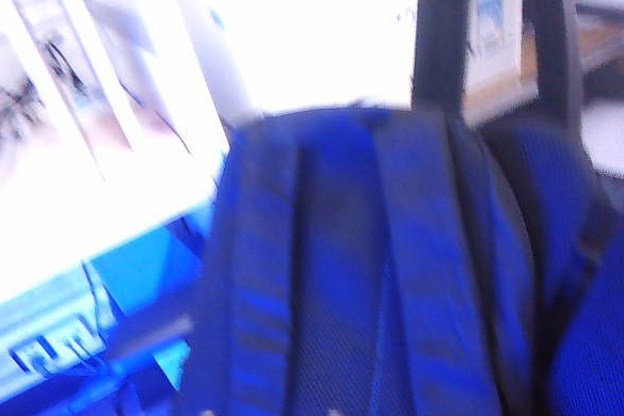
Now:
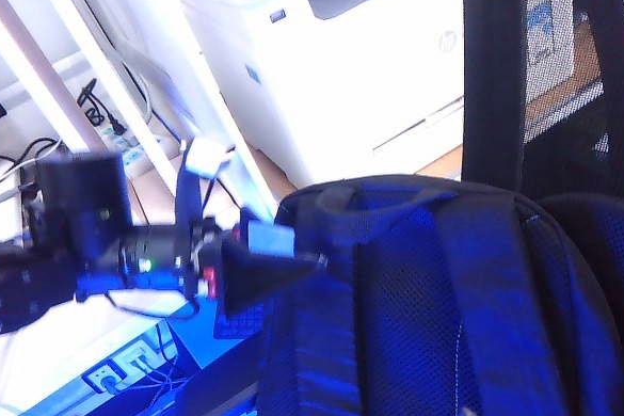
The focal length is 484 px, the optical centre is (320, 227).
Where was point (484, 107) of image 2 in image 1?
[430, 61]
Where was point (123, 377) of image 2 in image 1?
[55, 358]
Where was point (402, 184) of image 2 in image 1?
[346, 108]
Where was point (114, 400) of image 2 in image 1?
[44, 385]
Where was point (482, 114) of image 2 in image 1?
[428, 68]
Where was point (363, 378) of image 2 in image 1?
[294, 300]
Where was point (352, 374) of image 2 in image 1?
[284, 295]
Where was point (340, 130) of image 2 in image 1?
[296, 84]
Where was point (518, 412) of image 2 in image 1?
[436, 318]
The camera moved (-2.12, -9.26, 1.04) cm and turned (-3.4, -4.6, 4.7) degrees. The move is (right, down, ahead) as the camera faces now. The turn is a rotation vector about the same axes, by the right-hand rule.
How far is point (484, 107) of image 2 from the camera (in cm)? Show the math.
Same point in image 1: (430, 61)
Lens distortion: small
With the camera's turn undone = (430, 61) rotated by (3.4, 4.6, -4.7) degrees = (459, 14)
Shift in y = 14 − 107 = -93 px
Pixels from centre = 14 − 227 = -213 px
Depth = (focal length × move down − pixels from centre × move ahead) ÷ shift = (484 × (-9.26) − (-213) × 1.04) ÷ (-93) = (-4481.84 − (-221.52)) ÷ (-93) = -4260.32 ÷ (-93) = 45.8 cm
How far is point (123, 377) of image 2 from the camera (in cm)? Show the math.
Same point in image 1: (55, 358)
Lens distortion: small
With the camera's turn undone = (55, 358) rotated by (3.4, 4.6, -4.7) degrees = (117, 342)
Shift in y = 342 − 377 = -35 px
Pixels from centre = 342 − 227 = 115 px
Depth = (focal length × move down − pixels from centre × move ahead) ÷ shift = (484 × (-9.26) − 115 × 1.04) ÷ (-35) = (-4481.84 − 119.6) ÷ (-35) = -4601.44 ÷ (-35) = 131.5 cm
